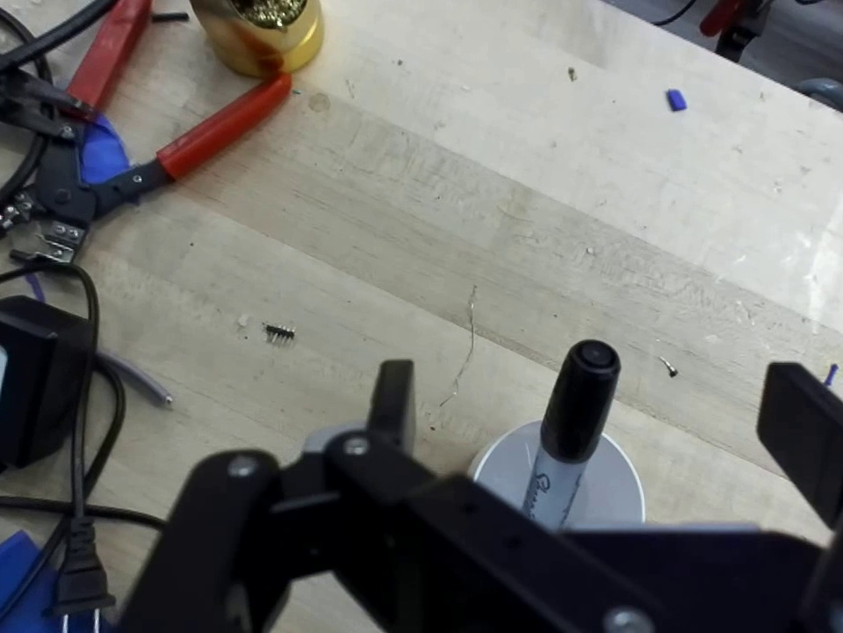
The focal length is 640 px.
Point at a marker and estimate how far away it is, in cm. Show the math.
Location: (580, 401)
Endpoints: (542, 424), (597, 443)
Size in the image = √((597 − 542)² + (443 − 424)²) = 58 px
Actual size ≈ 2.2 cm
Depth = focal length × actual size / size in the image = 640 × 2.2 / 58 = 24.3 cm
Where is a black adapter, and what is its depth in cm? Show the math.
Location: (30, 339)
Endpoints: (1, 461), (41, 302)
Size in the image = √((41 − 1)² + (461 − 302)²) = 164 px
Actual size ≈ 7.4 cm
Depth = focal length × actual size / size in the image = 640 × 7.4 / 164 = 28.9 cm
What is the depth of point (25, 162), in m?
0.34
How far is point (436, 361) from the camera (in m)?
0.35
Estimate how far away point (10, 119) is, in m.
0.34
